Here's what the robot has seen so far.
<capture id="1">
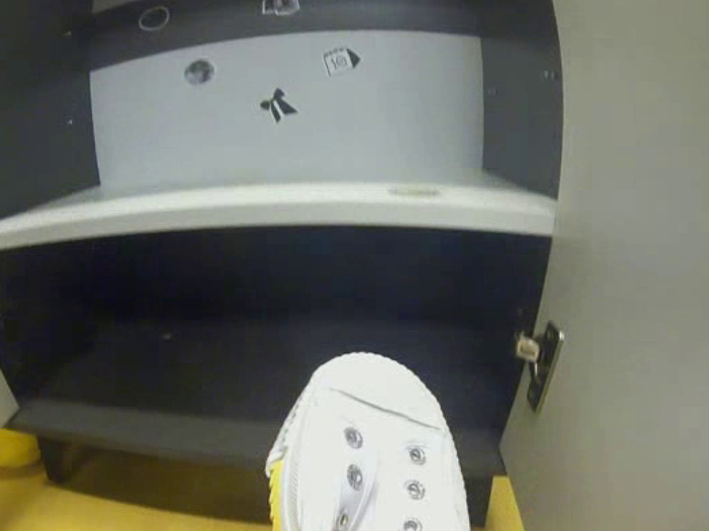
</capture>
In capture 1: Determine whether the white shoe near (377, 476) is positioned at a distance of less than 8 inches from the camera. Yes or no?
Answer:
Yes
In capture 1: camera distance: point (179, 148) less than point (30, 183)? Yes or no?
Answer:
No
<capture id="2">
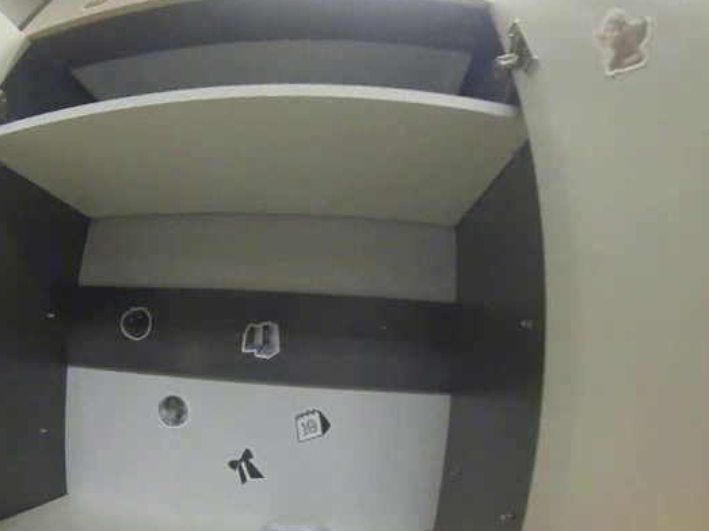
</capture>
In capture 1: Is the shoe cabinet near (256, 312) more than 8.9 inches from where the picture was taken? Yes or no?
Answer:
Yes
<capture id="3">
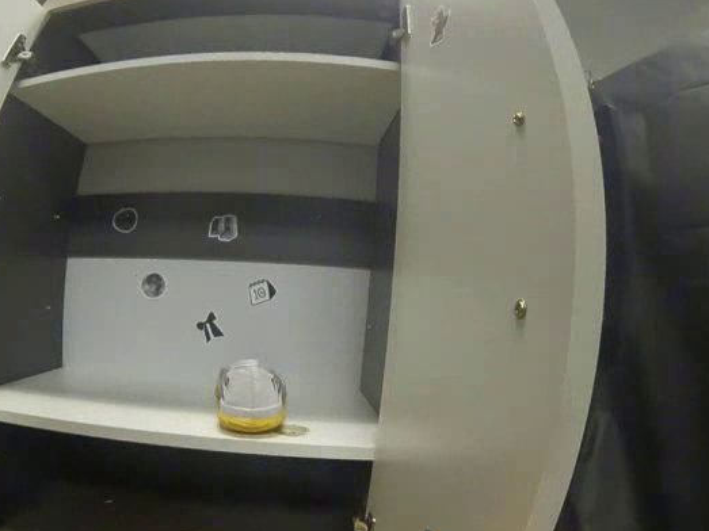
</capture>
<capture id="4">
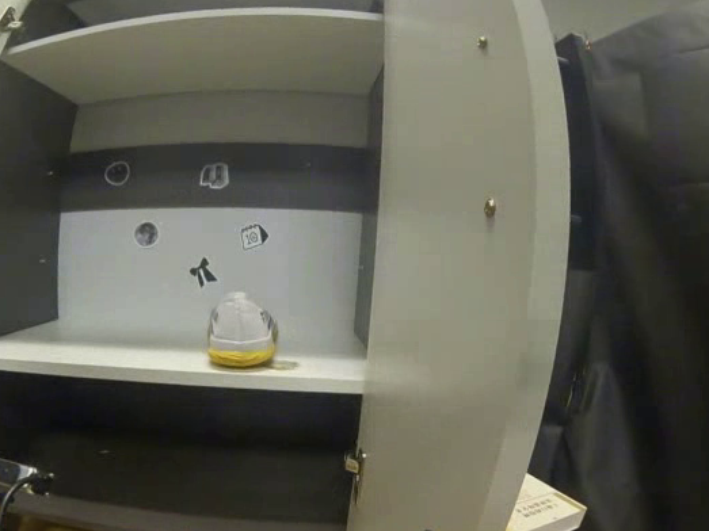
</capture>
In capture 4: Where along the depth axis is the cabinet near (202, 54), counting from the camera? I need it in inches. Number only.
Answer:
19.8
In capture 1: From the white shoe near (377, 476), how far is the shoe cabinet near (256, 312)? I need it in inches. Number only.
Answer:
15.7
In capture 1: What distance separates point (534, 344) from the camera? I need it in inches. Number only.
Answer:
9.6
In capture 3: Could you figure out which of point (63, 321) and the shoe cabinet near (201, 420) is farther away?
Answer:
point (63, 321)
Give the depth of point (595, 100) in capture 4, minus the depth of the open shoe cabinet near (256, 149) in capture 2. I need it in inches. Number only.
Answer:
22.6
